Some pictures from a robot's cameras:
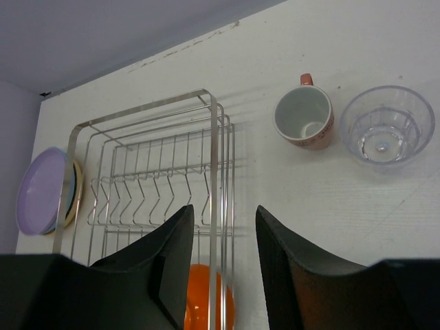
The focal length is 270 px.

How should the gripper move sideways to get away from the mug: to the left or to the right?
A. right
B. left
B
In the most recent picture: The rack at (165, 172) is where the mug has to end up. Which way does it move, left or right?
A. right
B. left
B
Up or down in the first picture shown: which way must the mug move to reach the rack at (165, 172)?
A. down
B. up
A
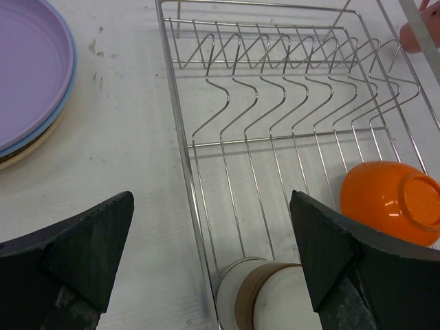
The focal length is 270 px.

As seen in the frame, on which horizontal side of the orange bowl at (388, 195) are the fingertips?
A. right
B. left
B
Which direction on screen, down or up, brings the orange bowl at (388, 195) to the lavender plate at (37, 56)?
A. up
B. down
A
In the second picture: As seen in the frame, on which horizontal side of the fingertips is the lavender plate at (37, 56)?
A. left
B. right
A
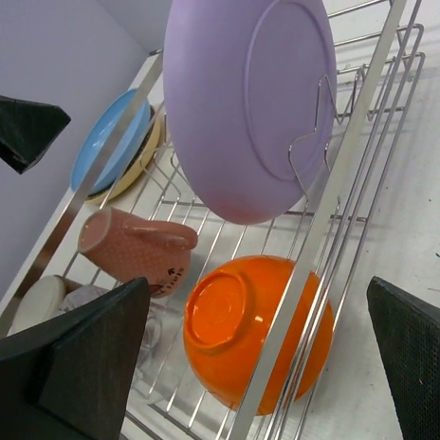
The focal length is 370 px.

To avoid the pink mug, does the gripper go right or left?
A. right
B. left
A
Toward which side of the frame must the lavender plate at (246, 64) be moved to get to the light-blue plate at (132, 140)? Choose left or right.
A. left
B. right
A
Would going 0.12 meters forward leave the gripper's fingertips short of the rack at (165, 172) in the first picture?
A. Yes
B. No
A
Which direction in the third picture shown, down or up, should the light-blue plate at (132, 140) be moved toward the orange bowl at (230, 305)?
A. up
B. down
B
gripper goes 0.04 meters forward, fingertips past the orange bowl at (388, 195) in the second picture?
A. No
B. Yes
A
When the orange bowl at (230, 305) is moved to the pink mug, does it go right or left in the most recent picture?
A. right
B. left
B
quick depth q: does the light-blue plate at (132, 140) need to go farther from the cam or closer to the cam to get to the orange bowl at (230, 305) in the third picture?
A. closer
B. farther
A
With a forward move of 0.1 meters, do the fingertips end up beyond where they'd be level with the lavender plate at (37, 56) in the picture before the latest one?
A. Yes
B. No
B
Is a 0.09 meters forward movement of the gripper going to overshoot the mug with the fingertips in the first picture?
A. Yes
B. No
B
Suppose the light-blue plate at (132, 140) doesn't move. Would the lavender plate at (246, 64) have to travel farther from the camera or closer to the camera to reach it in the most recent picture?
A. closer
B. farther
B
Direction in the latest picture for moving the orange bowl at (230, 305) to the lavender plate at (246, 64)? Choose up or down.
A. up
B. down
A
